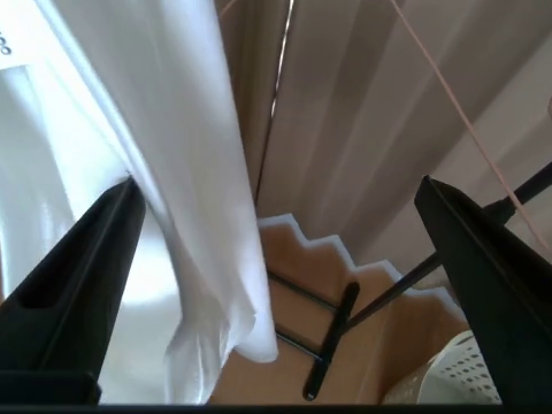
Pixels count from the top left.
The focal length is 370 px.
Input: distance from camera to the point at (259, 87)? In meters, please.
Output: Close to 0.871 m.
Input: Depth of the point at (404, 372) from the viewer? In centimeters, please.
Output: Roughly 120.1 cm.
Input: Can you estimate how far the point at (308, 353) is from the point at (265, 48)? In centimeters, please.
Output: About 89.3 cm apart.
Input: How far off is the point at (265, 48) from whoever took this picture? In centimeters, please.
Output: 78.5 cm or so.
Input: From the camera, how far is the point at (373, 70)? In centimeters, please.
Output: Approximately 71.7 cm.
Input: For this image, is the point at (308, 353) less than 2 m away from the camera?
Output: yes
